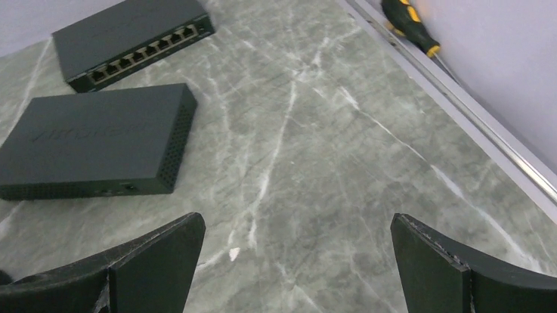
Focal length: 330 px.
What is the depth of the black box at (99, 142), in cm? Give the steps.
Real size ≈ 16.2 cm
Endpoints: (1, 147), (186, 138)
Apparent size = √((186 - 1)² + (147 - 138)²) = 185 px
Depth = focal length × real size / apparent size = 330 × 16.2 / 185 = 28.9 cm
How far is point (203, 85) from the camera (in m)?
0.325
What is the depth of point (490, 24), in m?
0.262
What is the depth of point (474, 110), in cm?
26.6
